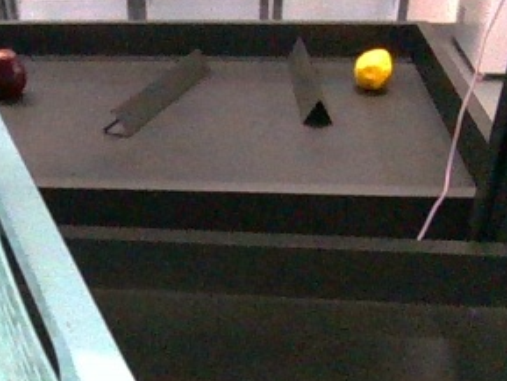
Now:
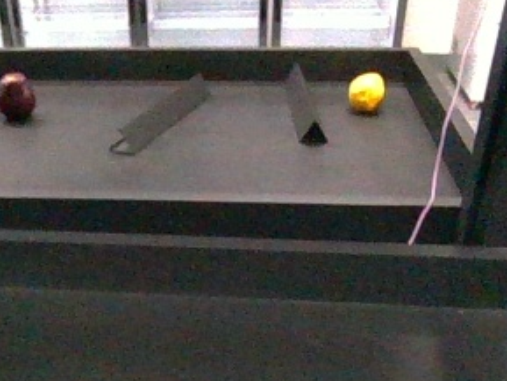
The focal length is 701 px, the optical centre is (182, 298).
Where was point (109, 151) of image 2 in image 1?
[103, 133]
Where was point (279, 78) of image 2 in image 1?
[281, 53]
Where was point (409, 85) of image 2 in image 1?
[417, 61]
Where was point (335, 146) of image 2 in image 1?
[340, 128]
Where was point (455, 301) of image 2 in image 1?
[468, 300]
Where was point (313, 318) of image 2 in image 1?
[317, 319]
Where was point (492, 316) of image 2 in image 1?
out of view
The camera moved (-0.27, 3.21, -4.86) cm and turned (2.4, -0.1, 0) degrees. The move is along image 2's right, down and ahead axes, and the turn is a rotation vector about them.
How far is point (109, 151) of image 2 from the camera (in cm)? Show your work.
Match in image 1: (103, 133)
Lens distortion: small
Corrected for the turn = (103, 133) rotated by (-2.4, 0.1, 0) degrees = (105, 164)
Disparity in y = 164 - 151 = 13 px
Pixels from centre = 164 - 298 = -134 px
Depth = (focal length * move down - pixels from centre * move ahead) / disparity = (701 * 3.21 - (-134) * (-4.86)) / 13 = (2250.21 - 651.24) / 13 = 1598.97 / 13 = 123.0 cm
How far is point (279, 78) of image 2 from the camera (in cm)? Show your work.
Match in image 1: (281, 53)
Lens distortion: small
Corrected for the turn = (281, 53) rotated by (-2.4, 0.1, 0) degrees = (281, 85)
Disparity in y = 85 - 78 = 7 px, too small to triangulate
Estimated depth: about 158.7 cm
